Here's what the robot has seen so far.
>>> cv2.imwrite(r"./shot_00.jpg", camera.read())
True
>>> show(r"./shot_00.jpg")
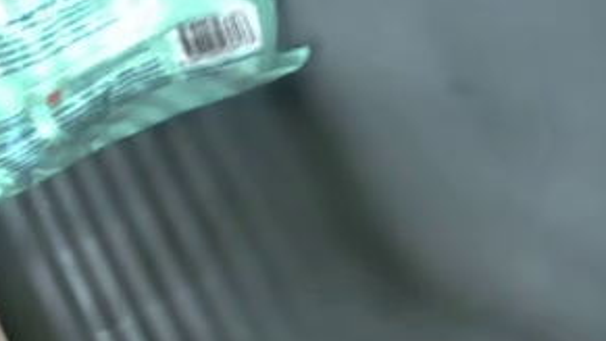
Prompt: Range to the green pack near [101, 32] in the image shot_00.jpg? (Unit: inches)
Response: 8.5 inches

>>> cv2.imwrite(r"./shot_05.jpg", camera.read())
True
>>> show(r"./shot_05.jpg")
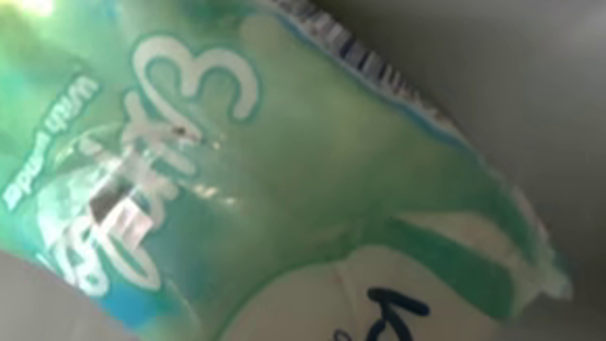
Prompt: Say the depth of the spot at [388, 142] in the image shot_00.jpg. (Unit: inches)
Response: 9.1 inches

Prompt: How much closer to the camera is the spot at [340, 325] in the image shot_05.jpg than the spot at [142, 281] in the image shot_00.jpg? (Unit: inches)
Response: 6.9 inches

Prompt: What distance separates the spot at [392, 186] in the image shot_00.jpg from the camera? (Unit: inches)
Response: 9.1 inches

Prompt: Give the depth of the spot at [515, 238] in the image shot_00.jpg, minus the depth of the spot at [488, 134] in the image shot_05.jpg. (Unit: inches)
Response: 5.0 inches

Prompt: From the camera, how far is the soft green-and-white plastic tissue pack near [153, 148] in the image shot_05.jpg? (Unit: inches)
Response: 2.9 inches

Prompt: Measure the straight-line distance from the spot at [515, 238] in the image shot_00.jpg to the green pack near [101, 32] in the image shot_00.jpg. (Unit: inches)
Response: 6.0 inches

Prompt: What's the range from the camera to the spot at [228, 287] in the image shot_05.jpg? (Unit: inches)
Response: 2.8 inches

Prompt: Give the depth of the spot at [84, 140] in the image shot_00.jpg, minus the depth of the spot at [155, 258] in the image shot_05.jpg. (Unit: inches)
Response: 6.1 inches

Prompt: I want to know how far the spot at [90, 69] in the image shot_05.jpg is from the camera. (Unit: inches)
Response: 2.9 inches

